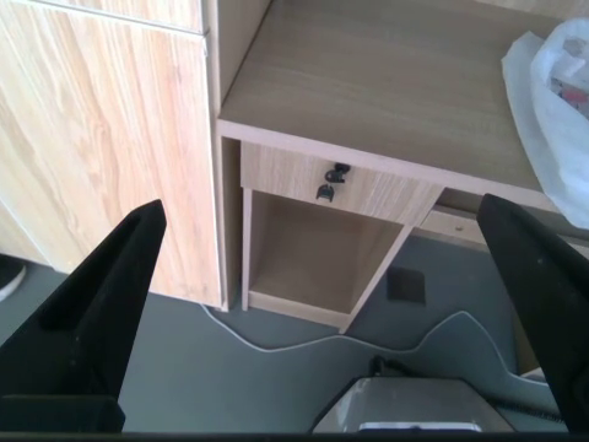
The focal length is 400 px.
[request] Which is further into the scene, point <136, 37> or point <369, 139>?
A. point <369, 139>
B. point <136, 37>
[reply] A.
[request] What's the camera depth reading for point <318, 49>?
A. 118.7 cm
B. 16.9 cm
C. 62.0 cm
D. 32.4 cm
[reply] C.
[request] Is point <443, 367> farther from the camera than point <297, 194>?
A. No
B. Yes
[reply] B.
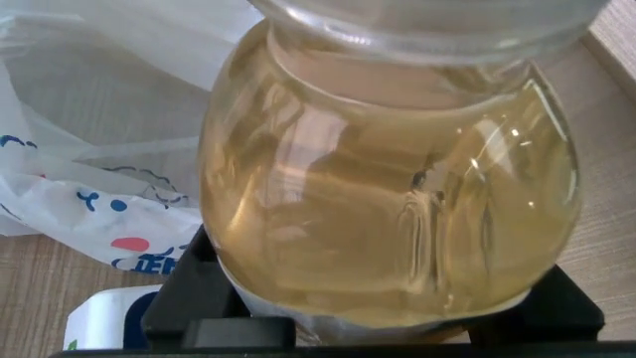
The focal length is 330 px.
[request] Which is further into the scene, point <141, 37> or point <57, 195>?
A. point <57, 195>
B. point <141, 37>
[reply] B.
[request] What's the camera depth reading for point <88, 217>?
A. 9.2 cm
B. 14.7 cm
C. 37.5 cm
D. 23.5 cm
[reply] B.
[request] Is point <120, 216> farther from the camera than point <169, 88>?
A. Yes
B. No
[reply] B.
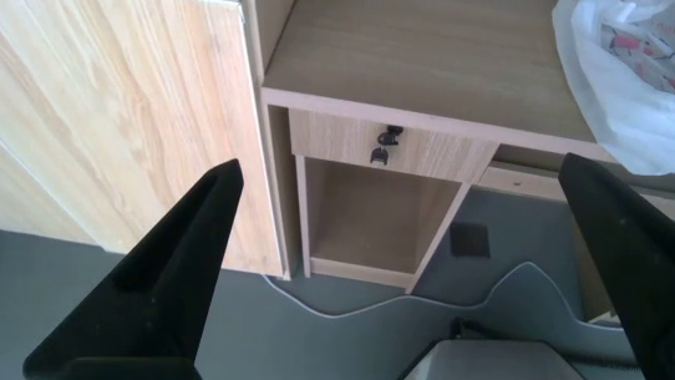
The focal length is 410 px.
[request] Which is further into the scene, point <349, 192> or point <415, 30>?
A. point <349, 192>
B. point <415, 30>
[reply] A.
[request] What's the camera depth reading for point <62, 267>?
A. 179.4 cm
B. 113.8 cm
C. 72.2 cm
[reply] B.
[request] Is point <528, 266> farther from the camera than point <385, 94>?
A. No
B. Yes
[reply] B.
